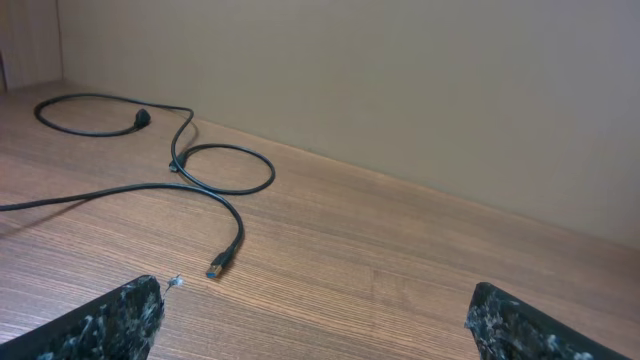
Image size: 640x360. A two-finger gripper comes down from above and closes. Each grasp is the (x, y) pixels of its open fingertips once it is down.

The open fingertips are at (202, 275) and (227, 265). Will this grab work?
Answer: No

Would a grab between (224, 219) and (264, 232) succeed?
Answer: No

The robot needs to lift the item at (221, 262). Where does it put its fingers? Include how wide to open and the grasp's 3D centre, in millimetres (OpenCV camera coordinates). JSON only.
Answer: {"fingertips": [[217, 246], [244, 255]], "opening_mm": 31, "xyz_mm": [-96, 75, 350]}

